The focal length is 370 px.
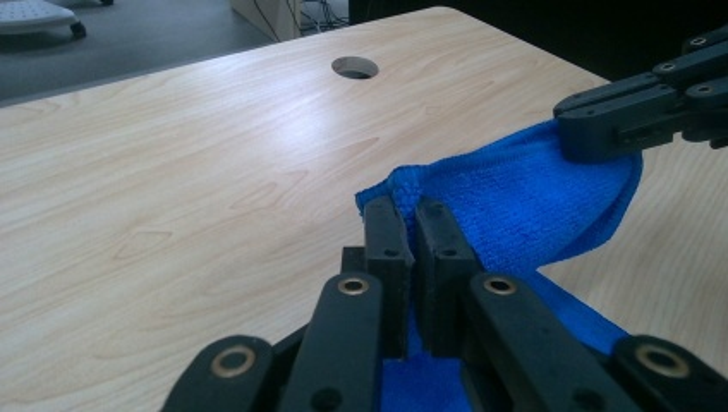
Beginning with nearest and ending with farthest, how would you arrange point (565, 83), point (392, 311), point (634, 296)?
1. point (392, 311)
2. point (634, 296)
3. point (565, 83)

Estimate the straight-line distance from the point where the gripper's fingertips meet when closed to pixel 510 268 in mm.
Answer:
39

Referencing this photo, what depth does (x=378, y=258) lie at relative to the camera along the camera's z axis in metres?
0.080

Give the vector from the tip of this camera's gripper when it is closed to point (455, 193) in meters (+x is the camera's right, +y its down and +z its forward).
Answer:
(0.022, -0.012, 0.016)

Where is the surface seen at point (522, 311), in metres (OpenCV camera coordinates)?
(0.026, 0.018, 0.062)

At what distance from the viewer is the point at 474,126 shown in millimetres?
341

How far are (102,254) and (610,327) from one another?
28.6cm

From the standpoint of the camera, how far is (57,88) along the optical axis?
125.1 centimetres

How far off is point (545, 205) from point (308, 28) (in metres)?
1.829

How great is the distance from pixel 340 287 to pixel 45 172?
0.899 feet

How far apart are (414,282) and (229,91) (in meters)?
0.300

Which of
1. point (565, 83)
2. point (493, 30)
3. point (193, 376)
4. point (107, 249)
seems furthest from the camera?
point (493, 30)

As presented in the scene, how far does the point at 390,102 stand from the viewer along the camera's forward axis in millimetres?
352

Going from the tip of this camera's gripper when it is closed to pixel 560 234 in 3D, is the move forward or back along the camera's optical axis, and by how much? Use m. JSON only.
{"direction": "forward", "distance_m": 0.019}

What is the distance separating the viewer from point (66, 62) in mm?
1354

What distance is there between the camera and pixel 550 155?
160 mm

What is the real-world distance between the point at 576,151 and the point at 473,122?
196mm

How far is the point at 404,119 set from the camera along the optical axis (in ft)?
1.100

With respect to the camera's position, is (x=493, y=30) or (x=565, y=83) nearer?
(x=565, y=83)

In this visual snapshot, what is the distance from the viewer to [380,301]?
6.8 cm

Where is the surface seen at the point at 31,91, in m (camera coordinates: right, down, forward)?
(-1.099, -0.378, 1.221)

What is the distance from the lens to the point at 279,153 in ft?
0.934

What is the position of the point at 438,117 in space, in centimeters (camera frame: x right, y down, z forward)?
(6.8, -8.2, 34.3)

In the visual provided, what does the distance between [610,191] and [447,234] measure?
9.9cm

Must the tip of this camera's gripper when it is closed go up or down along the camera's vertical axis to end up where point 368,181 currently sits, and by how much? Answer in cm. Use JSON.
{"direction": "up", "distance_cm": 2.6}

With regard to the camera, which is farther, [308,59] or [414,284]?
[308,59]

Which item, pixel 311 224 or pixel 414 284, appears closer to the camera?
pixel 414 284
